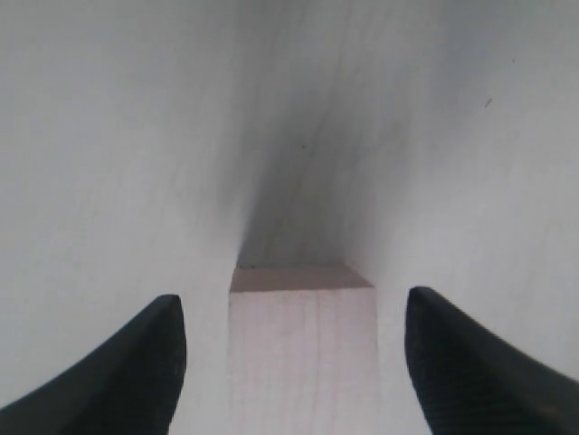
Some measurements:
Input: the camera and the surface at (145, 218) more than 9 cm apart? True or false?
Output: True
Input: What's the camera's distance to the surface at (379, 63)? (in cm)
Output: 15.6
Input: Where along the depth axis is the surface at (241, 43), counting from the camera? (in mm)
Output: 152
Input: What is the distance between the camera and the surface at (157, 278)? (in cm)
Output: 15.0
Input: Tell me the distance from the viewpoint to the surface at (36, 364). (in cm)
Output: 14.7
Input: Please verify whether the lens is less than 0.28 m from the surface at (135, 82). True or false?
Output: True
